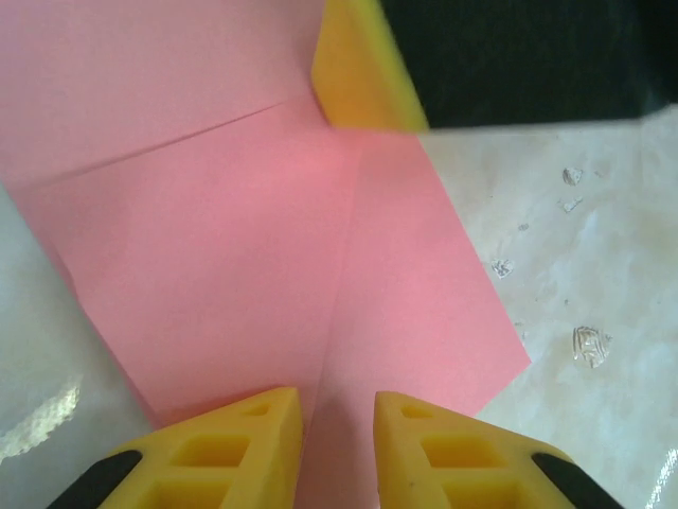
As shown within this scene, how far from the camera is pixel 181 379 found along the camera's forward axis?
8.8cm

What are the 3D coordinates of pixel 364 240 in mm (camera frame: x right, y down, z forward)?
(9, -5, 109)

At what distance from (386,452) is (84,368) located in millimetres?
61

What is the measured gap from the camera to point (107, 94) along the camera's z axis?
90 millimetres

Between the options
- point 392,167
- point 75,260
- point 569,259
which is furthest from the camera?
point 569,259

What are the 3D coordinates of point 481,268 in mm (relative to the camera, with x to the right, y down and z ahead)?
(44, 3, 123)

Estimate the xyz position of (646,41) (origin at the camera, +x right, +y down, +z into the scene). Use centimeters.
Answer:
(4.0, -2.8, 5.3)

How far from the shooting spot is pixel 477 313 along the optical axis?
0.120 metres

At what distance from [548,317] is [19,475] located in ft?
0.454

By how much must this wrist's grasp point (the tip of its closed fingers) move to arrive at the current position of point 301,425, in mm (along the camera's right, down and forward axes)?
(-8, 5, 3)

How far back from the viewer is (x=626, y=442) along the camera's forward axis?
0.447ft

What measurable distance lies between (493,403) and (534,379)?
0.68 inches

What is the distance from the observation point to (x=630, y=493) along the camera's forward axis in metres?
0.134

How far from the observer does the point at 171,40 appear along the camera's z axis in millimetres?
96

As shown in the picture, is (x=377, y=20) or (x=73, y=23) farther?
(x=73, y=23)

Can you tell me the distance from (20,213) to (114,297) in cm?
2.4

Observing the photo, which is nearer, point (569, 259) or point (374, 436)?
point (374, 436)

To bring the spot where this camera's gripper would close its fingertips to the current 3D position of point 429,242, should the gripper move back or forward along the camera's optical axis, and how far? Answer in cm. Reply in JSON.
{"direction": "forward", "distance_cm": 2.3}

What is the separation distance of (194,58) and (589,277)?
0.137 metres

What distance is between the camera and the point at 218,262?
0.095 m

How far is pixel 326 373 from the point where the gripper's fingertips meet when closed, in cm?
1.0

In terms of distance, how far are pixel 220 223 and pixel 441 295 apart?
0.204 feet

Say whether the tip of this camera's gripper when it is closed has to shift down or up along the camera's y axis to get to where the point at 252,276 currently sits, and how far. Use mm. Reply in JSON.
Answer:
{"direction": "up", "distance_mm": 30}

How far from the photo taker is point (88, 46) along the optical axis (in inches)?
3.52

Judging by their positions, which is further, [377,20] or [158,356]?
[158,356]

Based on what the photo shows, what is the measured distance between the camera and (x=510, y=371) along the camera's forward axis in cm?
12.2

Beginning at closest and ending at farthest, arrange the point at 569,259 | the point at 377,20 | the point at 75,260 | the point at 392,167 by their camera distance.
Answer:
the point at 377,20
the point at 75,260
the point at 392,167
the point at 569,259
